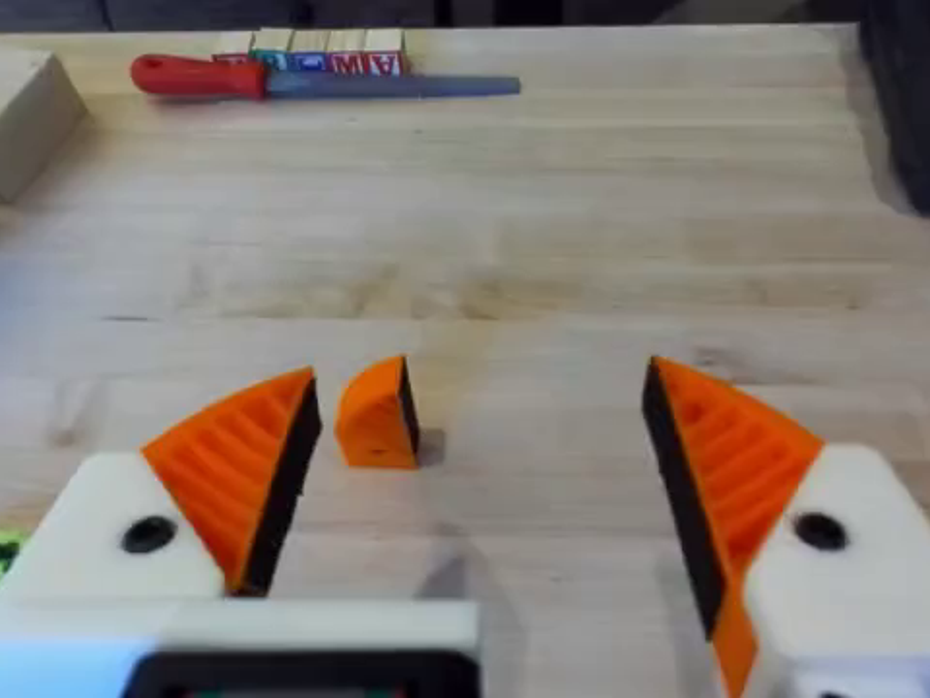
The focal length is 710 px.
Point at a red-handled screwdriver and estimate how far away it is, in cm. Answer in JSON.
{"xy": [171, 76], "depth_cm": 55.9}
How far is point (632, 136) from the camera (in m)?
0.537
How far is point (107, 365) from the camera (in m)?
0.436
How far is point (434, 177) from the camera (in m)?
0.520
